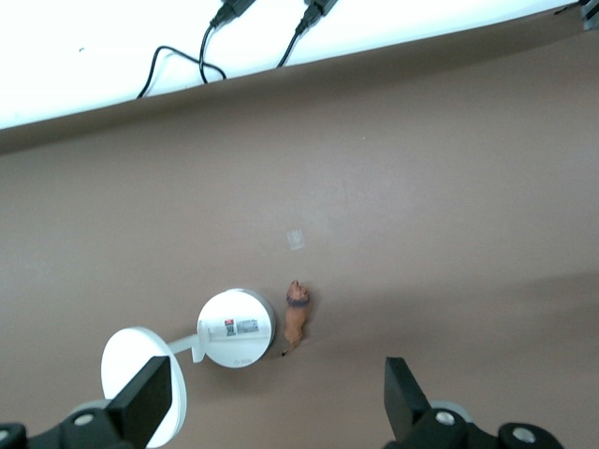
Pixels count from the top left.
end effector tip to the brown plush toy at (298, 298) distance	13.5 inches
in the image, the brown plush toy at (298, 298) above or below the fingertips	above
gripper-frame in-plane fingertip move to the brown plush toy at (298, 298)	right: 0.1 inches and down: 2.6 inches
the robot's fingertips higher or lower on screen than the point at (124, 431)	higher
